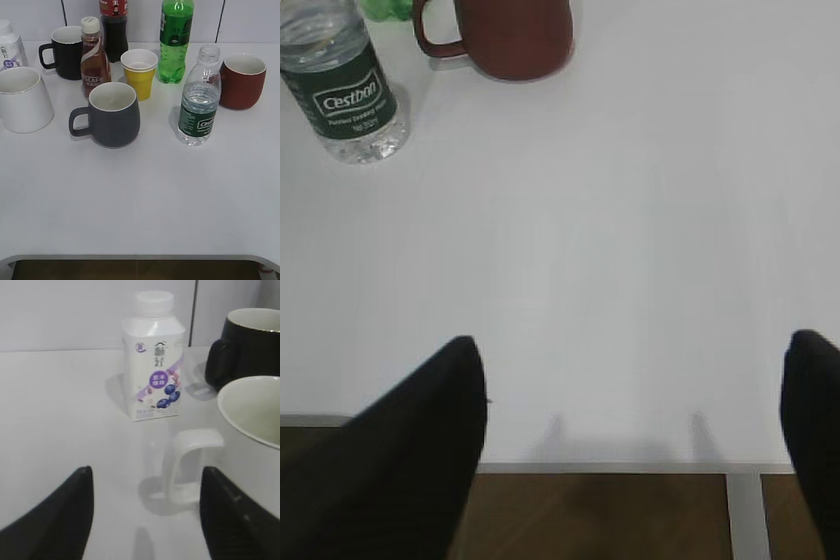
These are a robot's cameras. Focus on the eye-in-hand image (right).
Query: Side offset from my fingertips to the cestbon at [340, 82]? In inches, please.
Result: left by 7.0
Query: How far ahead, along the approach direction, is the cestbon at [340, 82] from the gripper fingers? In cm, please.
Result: 27.5
